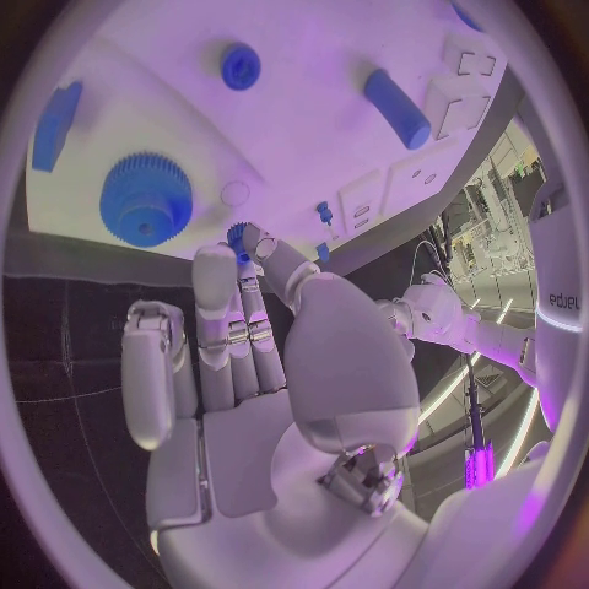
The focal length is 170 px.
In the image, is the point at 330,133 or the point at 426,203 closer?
the point at 330,133

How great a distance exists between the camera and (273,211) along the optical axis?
15.3cm

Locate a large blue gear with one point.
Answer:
[146, 198]

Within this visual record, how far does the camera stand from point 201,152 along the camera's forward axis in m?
0.075

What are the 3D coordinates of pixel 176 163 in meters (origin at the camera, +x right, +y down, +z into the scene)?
(-0.065, -0.061, 0.071)

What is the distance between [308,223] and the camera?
0.654 ft

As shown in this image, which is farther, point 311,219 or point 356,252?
point 356,252

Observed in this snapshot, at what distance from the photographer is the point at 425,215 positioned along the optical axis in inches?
13.25

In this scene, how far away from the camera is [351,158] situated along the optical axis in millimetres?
119

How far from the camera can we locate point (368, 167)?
135mm

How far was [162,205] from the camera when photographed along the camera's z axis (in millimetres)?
72

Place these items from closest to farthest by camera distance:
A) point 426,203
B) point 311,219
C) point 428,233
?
point 311,219, point 426,203, point 428,233

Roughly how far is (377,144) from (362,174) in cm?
3.5

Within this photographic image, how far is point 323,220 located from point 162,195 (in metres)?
0.151

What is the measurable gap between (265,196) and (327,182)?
59mm

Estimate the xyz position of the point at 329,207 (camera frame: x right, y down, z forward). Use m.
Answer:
(0.048, -0.081, 0.181)

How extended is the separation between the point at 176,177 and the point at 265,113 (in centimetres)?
5.6

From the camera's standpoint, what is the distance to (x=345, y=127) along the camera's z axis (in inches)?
3.18
